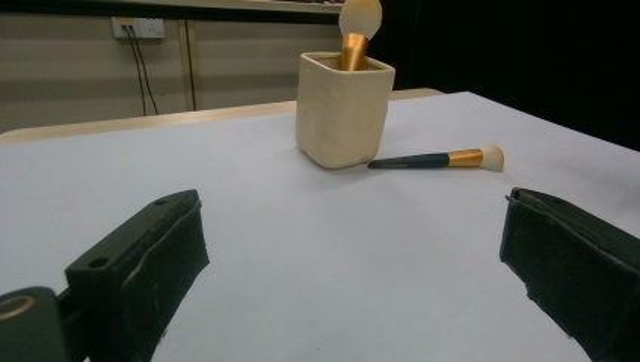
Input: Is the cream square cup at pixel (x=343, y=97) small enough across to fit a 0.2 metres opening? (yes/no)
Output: Yes.
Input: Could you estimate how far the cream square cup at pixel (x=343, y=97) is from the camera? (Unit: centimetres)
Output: 31.2 centimetres.
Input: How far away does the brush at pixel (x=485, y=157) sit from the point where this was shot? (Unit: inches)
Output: 15.6 inches.
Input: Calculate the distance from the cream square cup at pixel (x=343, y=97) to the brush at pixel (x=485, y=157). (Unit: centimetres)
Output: 20.3 centimetres.
